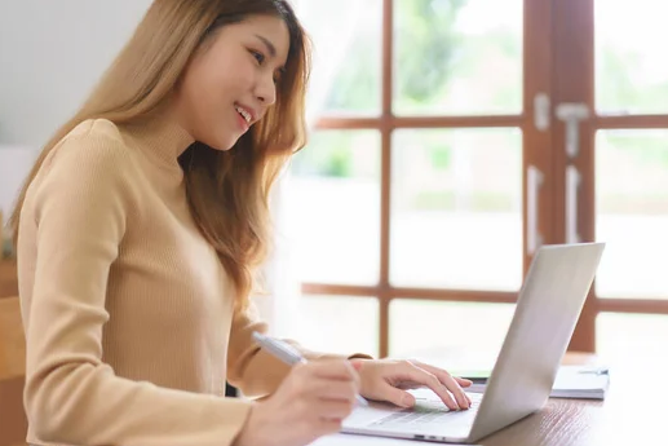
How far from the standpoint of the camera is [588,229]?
280 cm

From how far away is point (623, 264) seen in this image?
2802 millimetres

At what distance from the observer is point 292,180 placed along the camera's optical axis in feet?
9.94

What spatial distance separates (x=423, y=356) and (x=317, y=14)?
1344 millimetres

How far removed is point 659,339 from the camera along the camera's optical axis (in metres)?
2.78

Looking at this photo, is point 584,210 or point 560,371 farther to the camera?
point 584,210

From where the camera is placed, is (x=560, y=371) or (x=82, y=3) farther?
(x=82, y=3)

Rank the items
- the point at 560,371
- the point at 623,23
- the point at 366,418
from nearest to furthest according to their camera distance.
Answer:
the point at 366,418 < the point at 560,371 < the point at 623,23

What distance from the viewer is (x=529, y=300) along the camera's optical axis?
105cm

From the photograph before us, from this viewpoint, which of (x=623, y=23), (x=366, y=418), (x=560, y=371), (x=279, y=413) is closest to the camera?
(x=279, y=413)

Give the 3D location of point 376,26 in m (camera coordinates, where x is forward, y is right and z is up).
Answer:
(3.05, 0.13, 0.58)

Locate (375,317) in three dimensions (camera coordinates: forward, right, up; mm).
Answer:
(3030, 122, -278)

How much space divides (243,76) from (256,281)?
0.39 metres

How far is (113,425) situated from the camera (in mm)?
1039

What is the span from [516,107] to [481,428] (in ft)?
6.25

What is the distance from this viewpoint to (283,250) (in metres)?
2.84

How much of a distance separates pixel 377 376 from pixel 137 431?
16.7 inches

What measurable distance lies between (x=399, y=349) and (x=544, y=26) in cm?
101

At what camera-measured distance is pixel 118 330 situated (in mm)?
1252

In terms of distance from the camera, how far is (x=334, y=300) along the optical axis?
308 centimetres

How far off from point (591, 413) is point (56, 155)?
745 mm

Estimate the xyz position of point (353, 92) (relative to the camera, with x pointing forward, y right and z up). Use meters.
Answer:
(3.06, 0.06, 0.39)

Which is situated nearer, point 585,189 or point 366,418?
point 366,418
